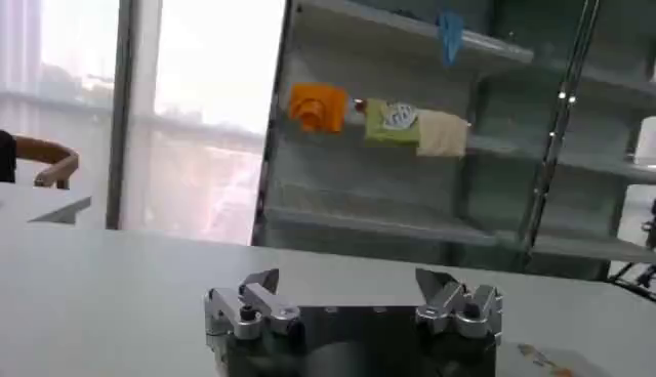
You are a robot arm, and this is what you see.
How far does the camera sit from pixel 604,24? Roughly is fine. ~128 centimetres
How far does the camera sit from pixel 590,227? Roughly is fine. ~182 centimetres
How far does the camera sit from pixel 22,69? Roughly is fine. ~149 centimetres
How far does the camera sit from pixel 640,96? Roughly is fine. ~152 centimetres
